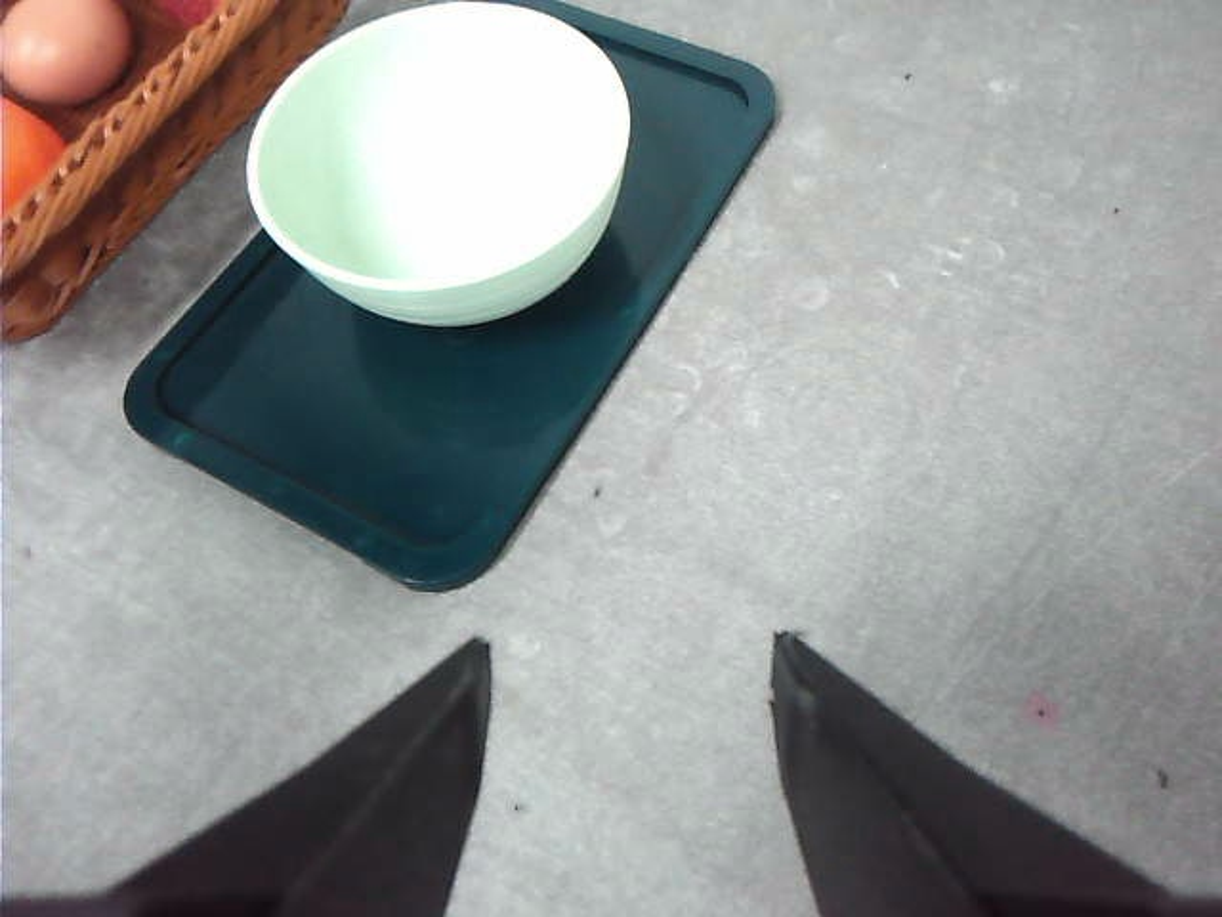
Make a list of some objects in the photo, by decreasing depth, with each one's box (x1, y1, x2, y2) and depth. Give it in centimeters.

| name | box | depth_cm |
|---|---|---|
| brown egg | [0, 0, 132, 105] | 36.3 |
| light green bowl | [246, 2, 630, 325] | 35.6 |
| brown wicker basket | [0, 0, 348, 340] | 32.7 |
| orange fruit | [0, 97, 65, 212] | 32.1 |
| dark green tray | [124, 2, 773, 590] | 31.3 |

